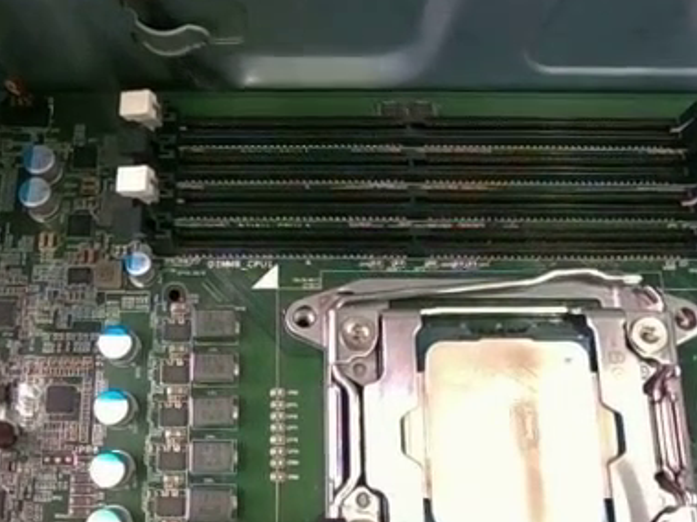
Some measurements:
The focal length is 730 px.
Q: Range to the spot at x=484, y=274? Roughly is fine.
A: Approximately 19 cm.
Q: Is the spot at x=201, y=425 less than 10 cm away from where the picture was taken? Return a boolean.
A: False
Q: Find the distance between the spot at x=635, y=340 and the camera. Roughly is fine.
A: Approximately 18 cm.
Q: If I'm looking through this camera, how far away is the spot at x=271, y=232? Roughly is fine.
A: Approximately 18 cm.
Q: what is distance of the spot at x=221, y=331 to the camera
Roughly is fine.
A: Approximately 17 cm.
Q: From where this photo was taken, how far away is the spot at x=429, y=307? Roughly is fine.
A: Approximately 18 cm.
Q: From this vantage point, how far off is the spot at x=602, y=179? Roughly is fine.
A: Approximately 20 cm.
